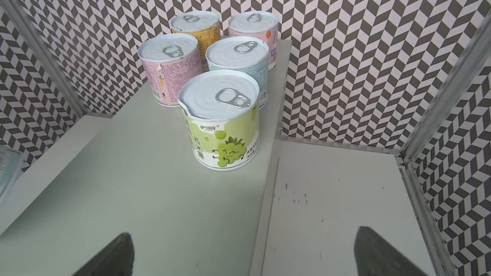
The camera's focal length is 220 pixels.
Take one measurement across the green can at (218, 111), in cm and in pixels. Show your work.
Real size ≈ 9.4 cm
Endpoints: (218, 70), (220, 170)
Size in pixels = √((220 - 218)² + (170 - 70)²) = 100 px
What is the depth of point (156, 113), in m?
0.278
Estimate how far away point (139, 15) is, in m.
0.561
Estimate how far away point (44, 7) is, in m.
0.603
